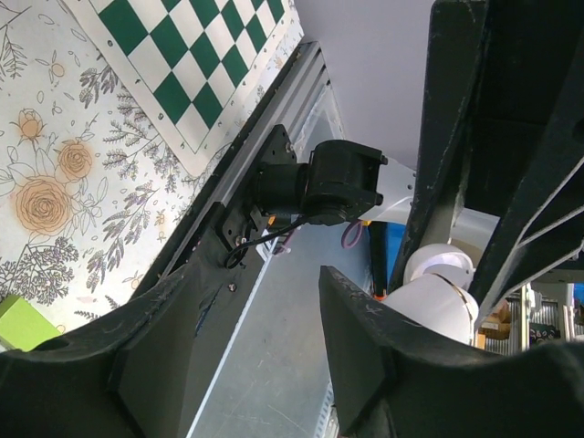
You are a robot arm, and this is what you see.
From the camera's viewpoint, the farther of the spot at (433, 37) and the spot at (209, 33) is the spot at (209, 33).
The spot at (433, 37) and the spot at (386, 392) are 14.3 centimetres apart.
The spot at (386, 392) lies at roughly 6.8 centimetres from the camera.
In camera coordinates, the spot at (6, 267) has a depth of 24.0 centimetres.
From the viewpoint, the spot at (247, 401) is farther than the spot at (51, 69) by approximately 22.4 centimetres.
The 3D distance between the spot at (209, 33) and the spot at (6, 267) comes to 30.7 centimetres.
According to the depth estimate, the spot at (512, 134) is 17.2 centimetres from the camera.
